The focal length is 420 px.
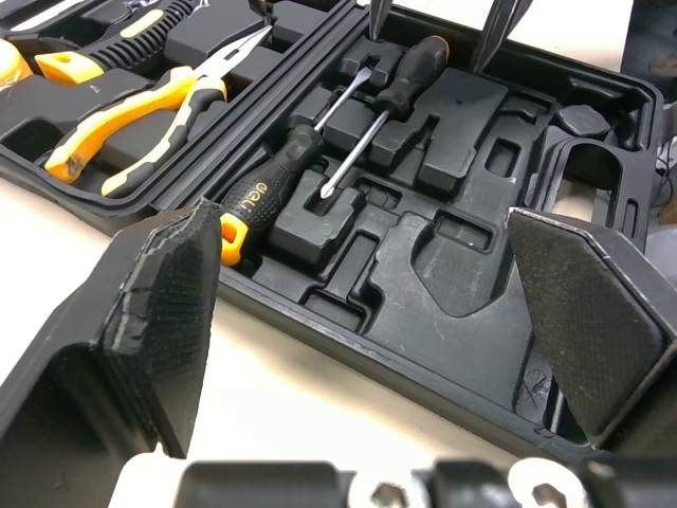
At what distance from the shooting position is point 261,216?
185mm

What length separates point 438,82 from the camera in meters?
0.253

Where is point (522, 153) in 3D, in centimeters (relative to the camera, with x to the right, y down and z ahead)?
(10.6, -5.7, 24.1)

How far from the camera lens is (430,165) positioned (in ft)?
0.699

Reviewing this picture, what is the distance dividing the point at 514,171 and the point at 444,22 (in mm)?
114

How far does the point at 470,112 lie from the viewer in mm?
242

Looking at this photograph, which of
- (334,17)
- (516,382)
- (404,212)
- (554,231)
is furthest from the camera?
(334,17)

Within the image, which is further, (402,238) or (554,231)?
(402,238)

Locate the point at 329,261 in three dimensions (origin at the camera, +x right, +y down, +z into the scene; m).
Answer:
(-0.004, 0.004, 0.191)

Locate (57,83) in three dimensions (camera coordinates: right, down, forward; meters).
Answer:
(-0.153, -0.092, 0.226)

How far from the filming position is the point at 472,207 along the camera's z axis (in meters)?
0.217

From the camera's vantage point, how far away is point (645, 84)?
259 millimetres

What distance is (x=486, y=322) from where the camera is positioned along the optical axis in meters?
0.173

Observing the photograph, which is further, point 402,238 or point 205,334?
point 402,238

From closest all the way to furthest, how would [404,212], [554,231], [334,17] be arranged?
1. [554,231]
2. [404,212]
3. [334,17]

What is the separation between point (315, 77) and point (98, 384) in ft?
0.712

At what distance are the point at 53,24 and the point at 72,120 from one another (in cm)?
8.8

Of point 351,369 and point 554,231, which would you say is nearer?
point 554,231

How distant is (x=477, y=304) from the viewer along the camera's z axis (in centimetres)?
19.2

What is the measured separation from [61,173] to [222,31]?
12.8cm

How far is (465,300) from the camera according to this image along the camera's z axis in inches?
7.50

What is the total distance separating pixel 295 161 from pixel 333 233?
4.5 cm

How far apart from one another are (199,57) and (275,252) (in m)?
0.135
